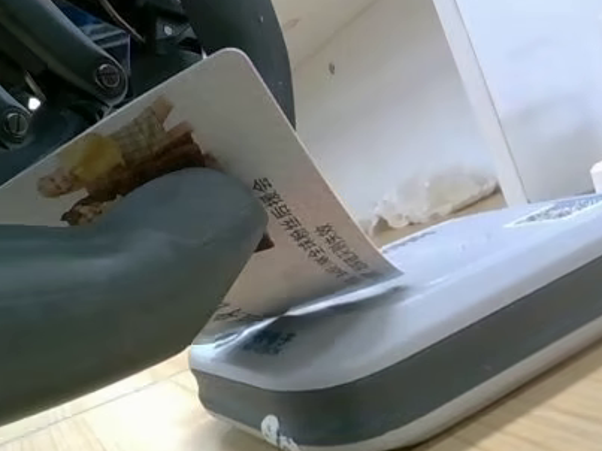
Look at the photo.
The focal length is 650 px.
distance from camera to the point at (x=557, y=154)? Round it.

14 inches

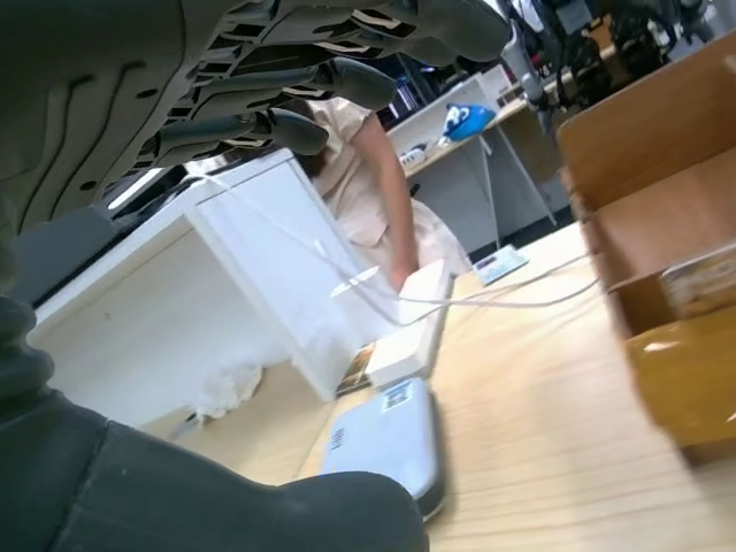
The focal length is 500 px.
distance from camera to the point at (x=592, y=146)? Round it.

12 inches

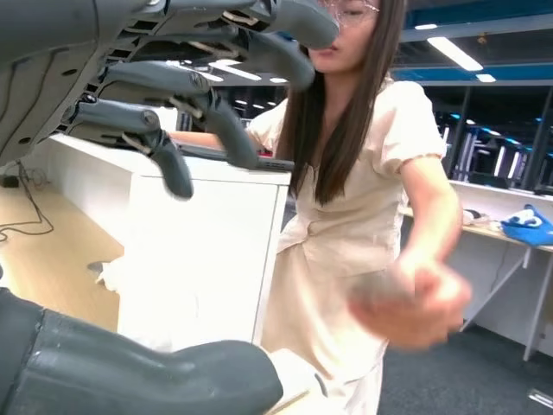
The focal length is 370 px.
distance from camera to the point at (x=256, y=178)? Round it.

16 inches

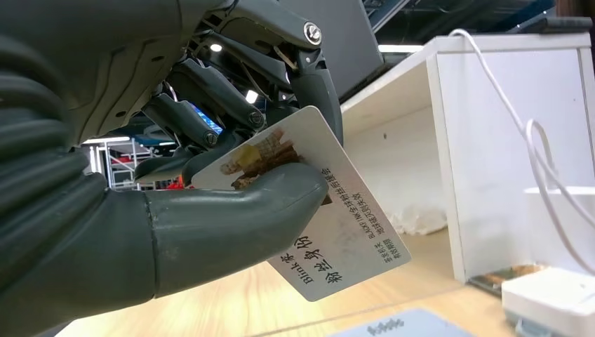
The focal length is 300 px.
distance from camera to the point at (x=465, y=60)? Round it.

12 inches

